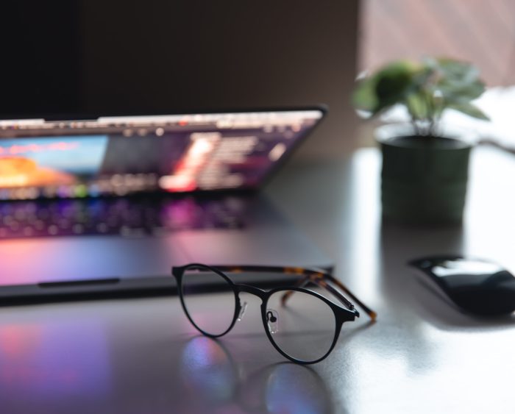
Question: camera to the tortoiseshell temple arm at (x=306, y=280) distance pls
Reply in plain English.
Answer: It's about 30.7 inches away.

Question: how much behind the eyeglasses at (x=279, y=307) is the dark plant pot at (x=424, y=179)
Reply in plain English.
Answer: 5.7 inches, approximately.

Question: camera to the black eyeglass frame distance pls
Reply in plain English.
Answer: The depth is 28.0 inches.

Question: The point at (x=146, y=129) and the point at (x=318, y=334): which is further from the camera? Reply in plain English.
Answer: The point at (x=146, y=129) is further away.

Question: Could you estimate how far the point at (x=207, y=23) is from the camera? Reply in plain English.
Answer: It's roughly 43.0 inches from the lens.

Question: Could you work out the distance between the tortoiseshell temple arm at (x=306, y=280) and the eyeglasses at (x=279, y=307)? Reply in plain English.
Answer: Somewhere around 1.1 inches.

